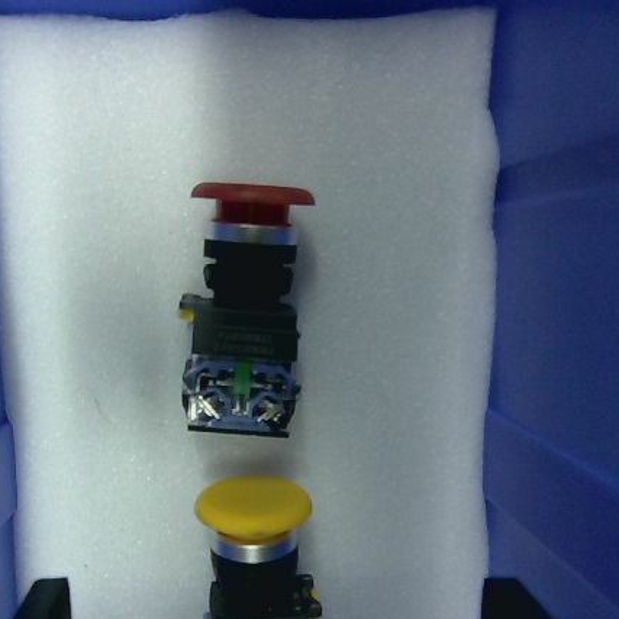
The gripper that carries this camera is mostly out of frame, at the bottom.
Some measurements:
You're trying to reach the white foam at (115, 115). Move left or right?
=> left
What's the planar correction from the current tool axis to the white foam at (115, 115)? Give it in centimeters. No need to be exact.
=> 5 centimeters to the left / 13 centimeters up
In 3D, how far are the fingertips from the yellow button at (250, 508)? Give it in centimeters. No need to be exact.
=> 6 centimeters
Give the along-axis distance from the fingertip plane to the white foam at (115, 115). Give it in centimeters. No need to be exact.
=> 8 centimeters
